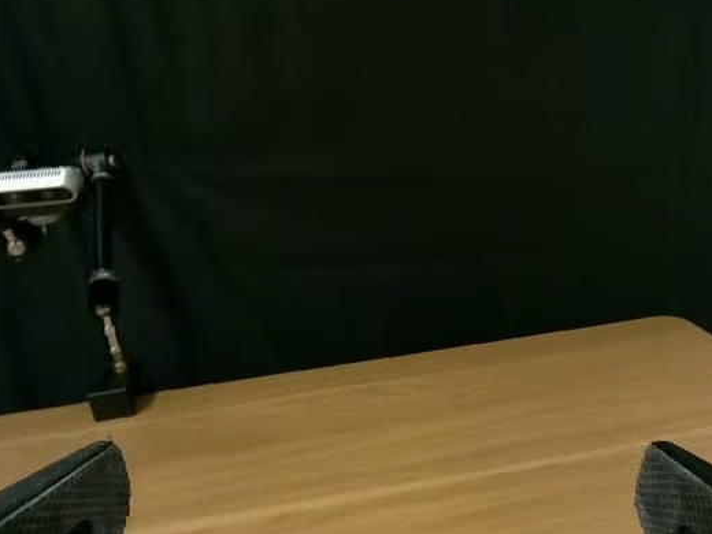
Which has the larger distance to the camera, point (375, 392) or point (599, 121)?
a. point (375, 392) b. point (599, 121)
b

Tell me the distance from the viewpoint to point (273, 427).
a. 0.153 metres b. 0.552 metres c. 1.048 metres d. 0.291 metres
b

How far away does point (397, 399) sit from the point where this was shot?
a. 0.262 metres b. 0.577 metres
b

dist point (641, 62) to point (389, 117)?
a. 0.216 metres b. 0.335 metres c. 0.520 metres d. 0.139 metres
b

